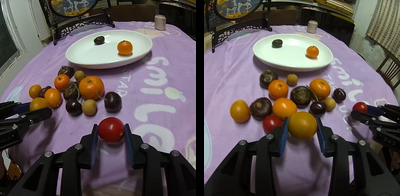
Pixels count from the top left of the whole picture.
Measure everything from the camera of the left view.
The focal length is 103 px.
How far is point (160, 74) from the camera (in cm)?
19.8
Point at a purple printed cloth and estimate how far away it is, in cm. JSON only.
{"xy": [189, 79], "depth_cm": 17.9}
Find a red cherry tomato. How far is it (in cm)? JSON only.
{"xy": [111, 132], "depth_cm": 10.6}
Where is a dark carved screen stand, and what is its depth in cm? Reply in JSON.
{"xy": [80, 25], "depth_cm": 50.3}
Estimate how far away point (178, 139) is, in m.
0.117
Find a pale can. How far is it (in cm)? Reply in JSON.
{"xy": [160, 22], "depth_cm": 37.9}
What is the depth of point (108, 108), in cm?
15.3
